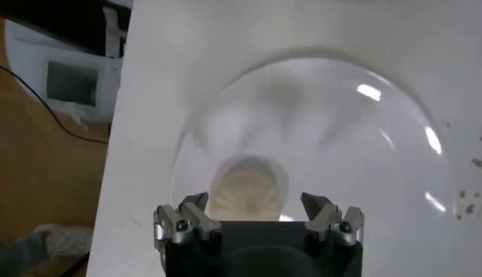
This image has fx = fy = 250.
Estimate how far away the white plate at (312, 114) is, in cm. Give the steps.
Actual size ≈ 30.9 cm
Edge pixels: (201, 110), (452, 205)
Size in pixels = √((452 - 201)² + (205 - 110)²) = 268 px
Distance from the camera = focal length · actual size / size in pixels = 250 · 30.9 / 268 = 28.8 cm
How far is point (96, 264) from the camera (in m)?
0.292
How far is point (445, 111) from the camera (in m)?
0.298
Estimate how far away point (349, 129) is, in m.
0.291
